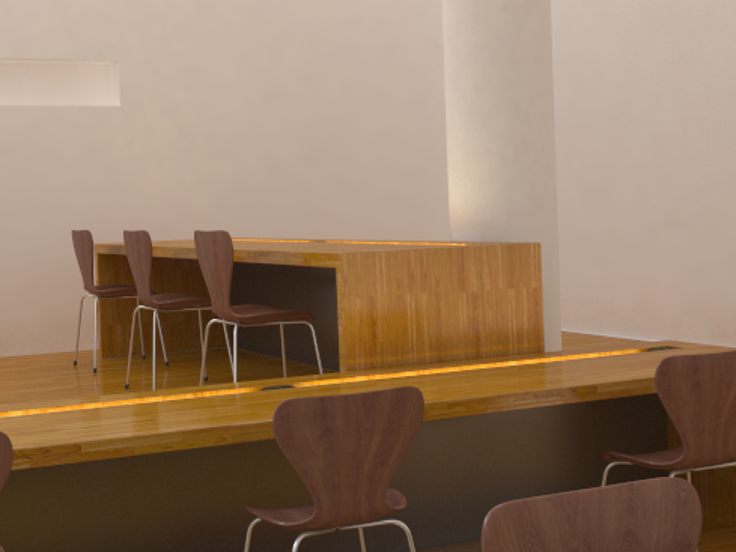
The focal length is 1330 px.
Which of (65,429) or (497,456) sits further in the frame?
(497,456)

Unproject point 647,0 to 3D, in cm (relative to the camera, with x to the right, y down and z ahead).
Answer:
(144, -142, 680)

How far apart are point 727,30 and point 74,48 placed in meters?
3.59

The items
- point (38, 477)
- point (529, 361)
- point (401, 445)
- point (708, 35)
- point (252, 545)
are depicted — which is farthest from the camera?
point (708, 35)

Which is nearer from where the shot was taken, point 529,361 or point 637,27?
point 529,361

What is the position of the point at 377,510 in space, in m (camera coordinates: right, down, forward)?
(0.02, 0.56, 3.21)

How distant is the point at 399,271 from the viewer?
4.37 m

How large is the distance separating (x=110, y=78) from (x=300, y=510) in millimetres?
4963

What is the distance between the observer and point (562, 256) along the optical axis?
7.65 m

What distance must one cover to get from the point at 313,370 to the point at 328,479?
10.2ft

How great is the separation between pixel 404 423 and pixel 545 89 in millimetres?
2277

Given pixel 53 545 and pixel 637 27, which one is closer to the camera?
pixel 53 545

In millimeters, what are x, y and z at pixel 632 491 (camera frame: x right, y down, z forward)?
(402, 326, 2019)

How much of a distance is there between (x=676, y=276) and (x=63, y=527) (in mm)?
3820

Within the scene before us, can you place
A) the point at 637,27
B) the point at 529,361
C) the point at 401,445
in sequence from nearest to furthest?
the point at 401,445
the point at 529,361
the point at 637,27

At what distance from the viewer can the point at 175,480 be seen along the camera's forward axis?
4.01 m

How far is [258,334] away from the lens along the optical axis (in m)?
7.06

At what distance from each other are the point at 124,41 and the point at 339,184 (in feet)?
5.13

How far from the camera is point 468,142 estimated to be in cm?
510

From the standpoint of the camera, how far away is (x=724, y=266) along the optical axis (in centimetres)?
639

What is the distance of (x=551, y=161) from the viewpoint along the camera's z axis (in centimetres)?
516

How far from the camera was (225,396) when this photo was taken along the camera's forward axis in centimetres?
382

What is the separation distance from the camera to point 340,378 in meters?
4.12
